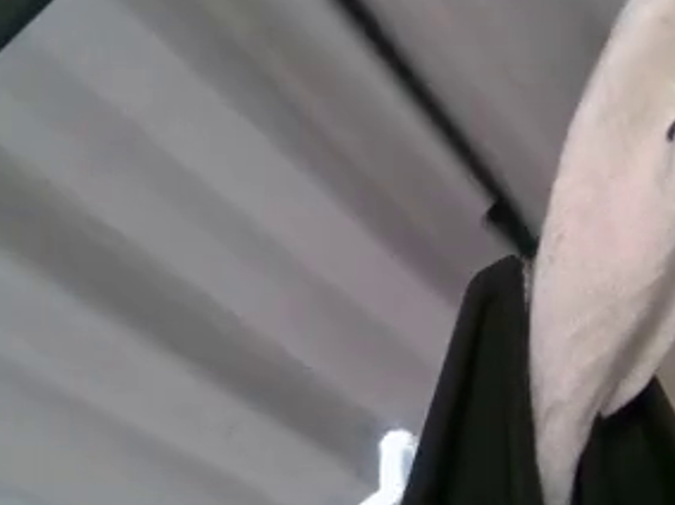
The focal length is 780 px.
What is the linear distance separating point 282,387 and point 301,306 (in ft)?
0.61

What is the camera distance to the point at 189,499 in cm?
153.5

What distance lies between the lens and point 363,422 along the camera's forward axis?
1.58 m

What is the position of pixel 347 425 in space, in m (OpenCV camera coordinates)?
(0.022, 0.351, 1.559)

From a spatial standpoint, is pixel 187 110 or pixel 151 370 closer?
pixel 187 110

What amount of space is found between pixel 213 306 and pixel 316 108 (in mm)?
383

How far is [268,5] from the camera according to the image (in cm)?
107.3

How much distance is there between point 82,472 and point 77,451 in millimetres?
41

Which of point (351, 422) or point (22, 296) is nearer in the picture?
point (22, 296)

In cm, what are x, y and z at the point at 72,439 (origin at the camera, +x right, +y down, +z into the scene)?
(-45.8, 33.2, 142.1)

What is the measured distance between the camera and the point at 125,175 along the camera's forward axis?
1.16 m

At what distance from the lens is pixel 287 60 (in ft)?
3.69

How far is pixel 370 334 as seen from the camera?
1.45m

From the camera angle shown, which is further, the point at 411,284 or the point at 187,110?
the point at 411,284

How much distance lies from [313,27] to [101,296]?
0.53m

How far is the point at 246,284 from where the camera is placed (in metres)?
1.33

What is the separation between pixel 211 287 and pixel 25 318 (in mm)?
277

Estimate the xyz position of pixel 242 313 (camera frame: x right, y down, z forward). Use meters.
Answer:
(-0.158, 0.106, 1.357)

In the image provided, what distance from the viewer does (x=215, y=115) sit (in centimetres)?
114.0

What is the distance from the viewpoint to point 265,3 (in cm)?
107.1

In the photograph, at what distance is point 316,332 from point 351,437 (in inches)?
11.53
